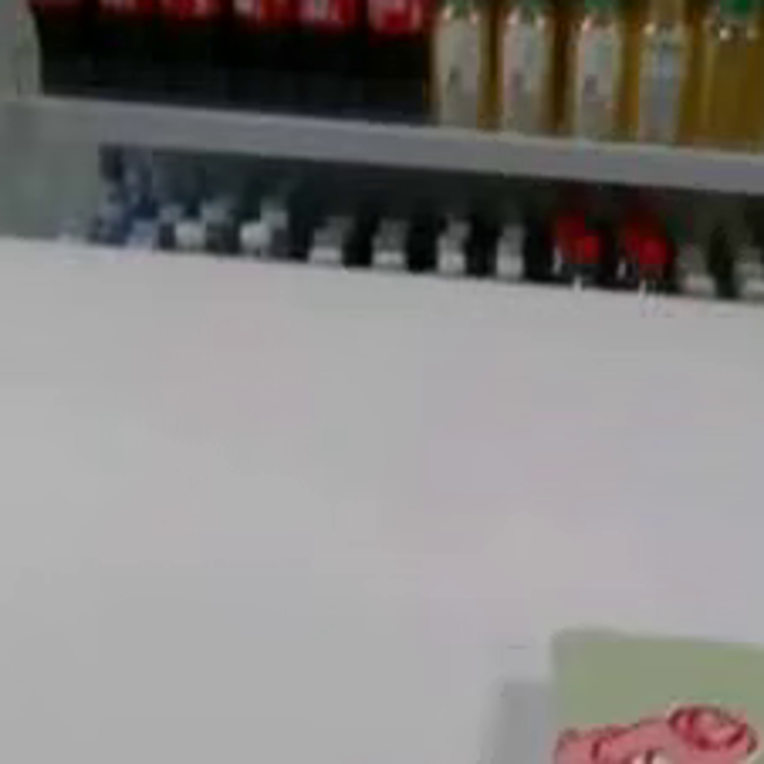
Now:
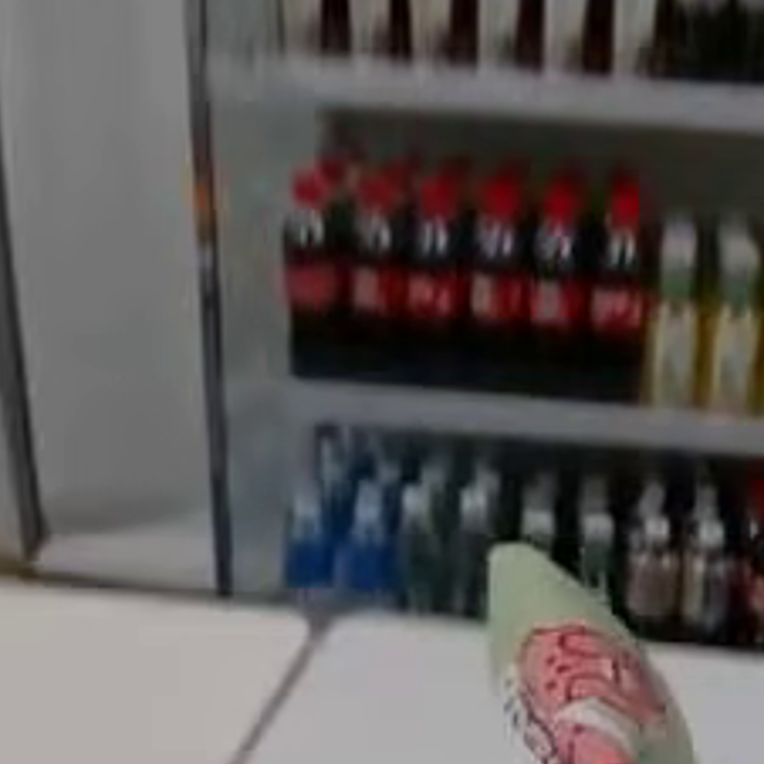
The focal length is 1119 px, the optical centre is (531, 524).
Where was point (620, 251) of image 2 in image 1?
out of view
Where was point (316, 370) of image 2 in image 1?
[66, 82]
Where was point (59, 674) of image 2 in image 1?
out of view
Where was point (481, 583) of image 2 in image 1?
hidden
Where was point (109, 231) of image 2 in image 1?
out of view
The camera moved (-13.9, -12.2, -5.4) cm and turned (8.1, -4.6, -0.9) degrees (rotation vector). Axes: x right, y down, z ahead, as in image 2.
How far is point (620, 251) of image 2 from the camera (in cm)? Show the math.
Match in image 1: out of view, so can't triangulate
Depth ≈ 127.4 cm
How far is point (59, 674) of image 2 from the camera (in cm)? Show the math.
Match in image 1: out of view, so can't triangulate
Depth ≈ 58.2 cm
